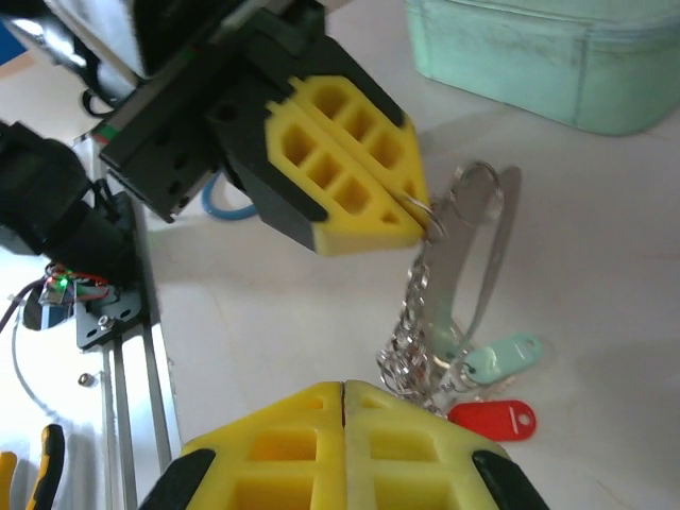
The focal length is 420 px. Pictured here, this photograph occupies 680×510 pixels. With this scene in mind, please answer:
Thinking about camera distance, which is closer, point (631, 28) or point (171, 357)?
point (631, 28)

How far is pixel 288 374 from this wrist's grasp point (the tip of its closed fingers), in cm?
21.5

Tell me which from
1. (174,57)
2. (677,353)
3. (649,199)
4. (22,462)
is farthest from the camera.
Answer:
(22,462)

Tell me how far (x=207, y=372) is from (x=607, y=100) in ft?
1.192

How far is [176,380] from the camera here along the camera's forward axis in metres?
0.326

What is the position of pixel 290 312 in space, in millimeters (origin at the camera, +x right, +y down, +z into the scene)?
(-37, 46, 329)

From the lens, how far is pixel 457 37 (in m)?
0.371

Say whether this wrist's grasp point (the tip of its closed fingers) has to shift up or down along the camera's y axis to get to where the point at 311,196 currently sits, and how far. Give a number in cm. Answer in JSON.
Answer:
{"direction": "up", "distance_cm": 5.2}

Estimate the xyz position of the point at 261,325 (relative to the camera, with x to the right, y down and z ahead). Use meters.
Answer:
(-0.060, 0.056, 0.330)

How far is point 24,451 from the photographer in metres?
0.333

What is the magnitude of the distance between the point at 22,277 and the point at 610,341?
57.2 centimetres

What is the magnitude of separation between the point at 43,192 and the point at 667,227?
458 mm

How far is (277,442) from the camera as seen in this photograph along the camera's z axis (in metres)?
0.072

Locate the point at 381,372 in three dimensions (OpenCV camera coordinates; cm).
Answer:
(2.9, 7.6, 27.2)

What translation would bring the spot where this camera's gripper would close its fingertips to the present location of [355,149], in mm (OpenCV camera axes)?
(4, -68, 40)

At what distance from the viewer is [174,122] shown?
0.125m

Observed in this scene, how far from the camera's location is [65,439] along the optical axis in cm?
32.6

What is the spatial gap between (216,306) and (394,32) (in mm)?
405

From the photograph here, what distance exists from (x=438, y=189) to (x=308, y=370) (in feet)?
0.599

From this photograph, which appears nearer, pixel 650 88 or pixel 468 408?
pixel 468 408

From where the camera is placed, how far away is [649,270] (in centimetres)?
26.1

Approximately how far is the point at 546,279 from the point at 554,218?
5.3 centimetres

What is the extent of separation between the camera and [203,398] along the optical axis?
0.309m

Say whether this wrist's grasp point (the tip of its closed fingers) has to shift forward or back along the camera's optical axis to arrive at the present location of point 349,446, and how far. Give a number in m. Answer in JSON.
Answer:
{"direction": "back", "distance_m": 0.029}

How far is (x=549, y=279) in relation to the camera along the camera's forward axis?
27.8 cm

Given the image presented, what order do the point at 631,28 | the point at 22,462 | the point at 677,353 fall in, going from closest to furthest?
the point at 677,353
the point at 631,28
the point at 22,462

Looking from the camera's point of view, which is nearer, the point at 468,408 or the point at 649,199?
the point at 468,408
